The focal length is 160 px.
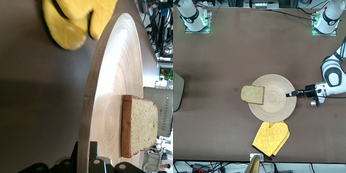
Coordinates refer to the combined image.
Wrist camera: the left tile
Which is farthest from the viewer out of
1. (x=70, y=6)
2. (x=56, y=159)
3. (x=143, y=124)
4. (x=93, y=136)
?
(x=143, y=124)

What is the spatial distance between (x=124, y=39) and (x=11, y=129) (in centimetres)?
19.9

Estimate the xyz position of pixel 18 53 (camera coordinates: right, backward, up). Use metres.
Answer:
(-0.077, -0.181, 0.037)

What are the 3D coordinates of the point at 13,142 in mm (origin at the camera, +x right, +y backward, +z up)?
(-86, -187, -66)

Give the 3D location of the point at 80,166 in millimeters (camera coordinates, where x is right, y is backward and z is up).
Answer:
(-4, -104, -55)

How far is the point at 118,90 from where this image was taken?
0.258m

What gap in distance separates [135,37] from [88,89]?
19.1 centimetres

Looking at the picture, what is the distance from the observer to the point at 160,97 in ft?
2.433

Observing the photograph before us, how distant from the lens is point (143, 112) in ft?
0.998

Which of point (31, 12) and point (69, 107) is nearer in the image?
point (31, 12)

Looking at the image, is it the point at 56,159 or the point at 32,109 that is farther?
the point at 56,159

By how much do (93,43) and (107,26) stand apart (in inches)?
6.49

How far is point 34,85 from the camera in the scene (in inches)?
8.08

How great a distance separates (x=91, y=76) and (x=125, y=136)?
19.0cm

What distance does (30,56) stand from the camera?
0.196 m

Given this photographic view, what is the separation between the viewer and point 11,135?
18.4 cm

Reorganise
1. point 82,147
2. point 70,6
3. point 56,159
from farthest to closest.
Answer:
point 56,159 → point 70,6 → point 82,147

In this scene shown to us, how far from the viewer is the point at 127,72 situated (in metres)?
0.281

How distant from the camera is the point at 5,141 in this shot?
0.585 feet

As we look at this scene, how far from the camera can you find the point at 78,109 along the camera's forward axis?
0.306 m

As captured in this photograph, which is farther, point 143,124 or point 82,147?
point 143,124

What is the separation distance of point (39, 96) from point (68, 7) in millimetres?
122

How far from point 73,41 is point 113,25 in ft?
0.299
